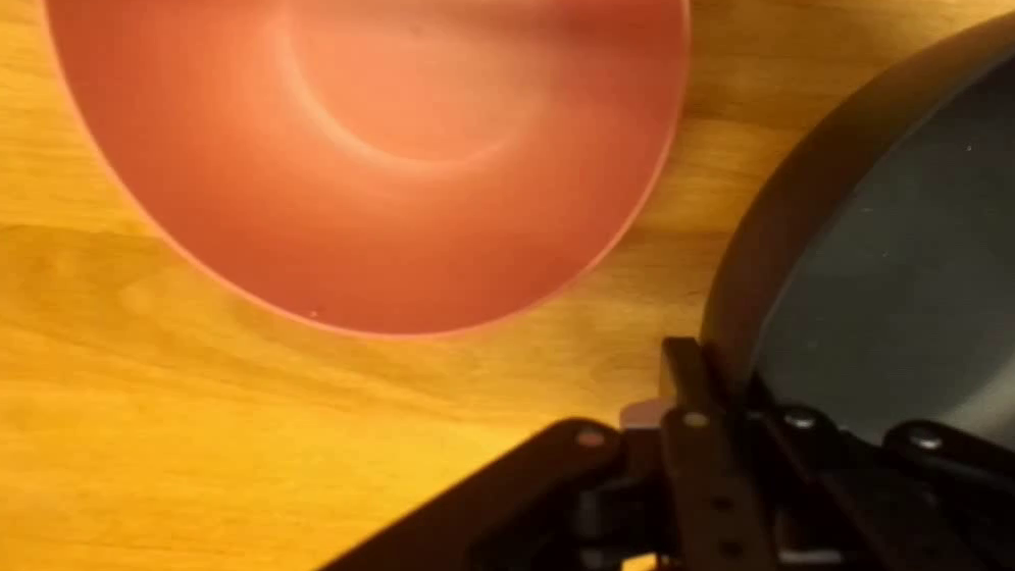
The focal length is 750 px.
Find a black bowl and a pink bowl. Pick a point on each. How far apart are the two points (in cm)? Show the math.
Black bowl: pixel (960, 243), depth ≈ 18.9 cm
Pink bowl: pixel (420, 144), depth ≈ 27.5 cm
Offset across the image ≈ 15.9 cm
Depth offset = 27.5 − 18.9 = 8.6 cm
Total distance = √(offset across the image² + depth offset²) = √(15.9² + 8.6²) = 18.1 cm
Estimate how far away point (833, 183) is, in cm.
12.7
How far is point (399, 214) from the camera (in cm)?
27.6
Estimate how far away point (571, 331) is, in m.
0.306
